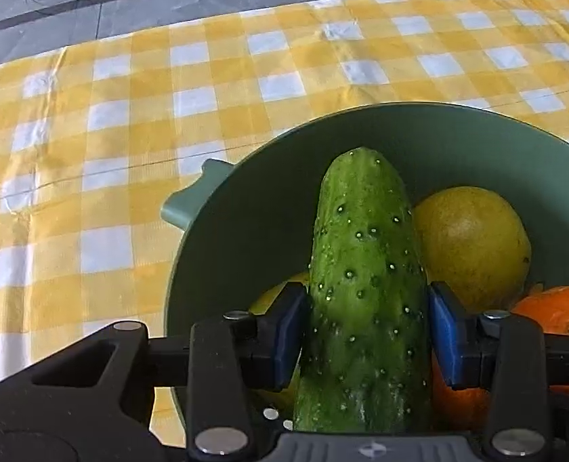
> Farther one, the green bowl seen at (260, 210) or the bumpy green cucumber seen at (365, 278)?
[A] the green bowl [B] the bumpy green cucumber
A
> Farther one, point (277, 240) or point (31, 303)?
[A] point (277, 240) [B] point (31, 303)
B
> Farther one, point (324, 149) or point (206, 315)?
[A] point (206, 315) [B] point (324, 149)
B
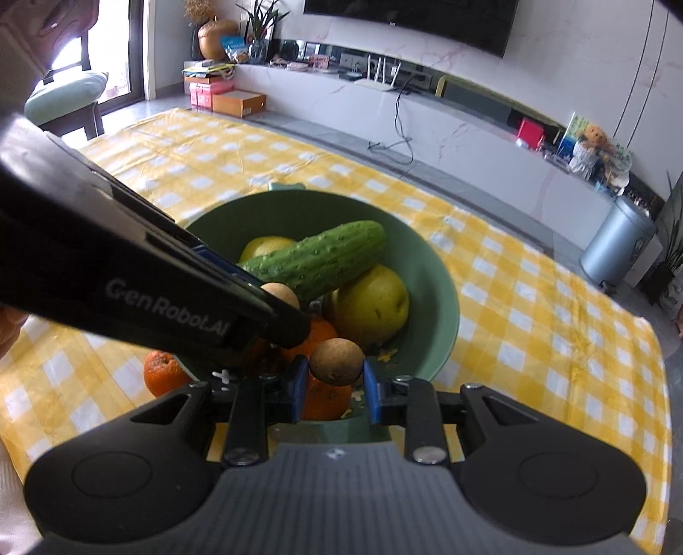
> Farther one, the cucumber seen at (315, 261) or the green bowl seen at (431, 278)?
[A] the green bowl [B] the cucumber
A
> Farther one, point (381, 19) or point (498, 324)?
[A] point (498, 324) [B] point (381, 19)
B
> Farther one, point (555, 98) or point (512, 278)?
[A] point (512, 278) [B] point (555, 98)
B
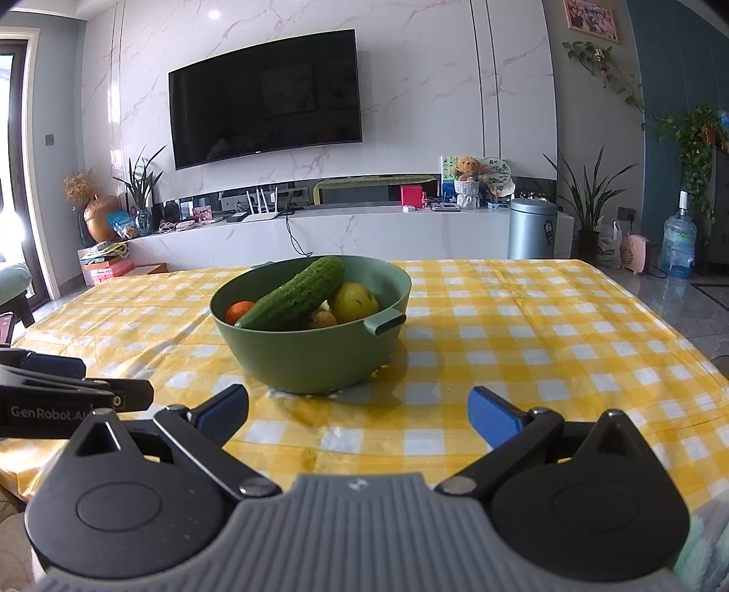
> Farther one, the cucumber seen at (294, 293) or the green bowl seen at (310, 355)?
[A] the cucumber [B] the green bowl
A
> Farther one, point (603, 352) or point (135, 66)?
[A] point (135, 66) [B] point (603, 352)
A
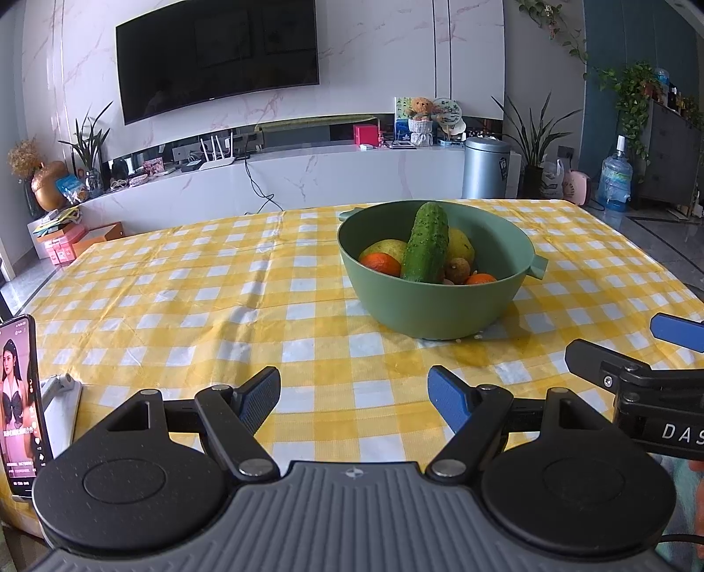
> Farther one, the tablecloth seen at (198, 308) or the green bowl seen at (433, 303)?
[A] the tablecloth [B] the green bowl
A
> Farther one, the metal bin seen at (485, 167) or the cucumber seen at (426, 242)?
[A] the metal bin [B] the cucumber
A
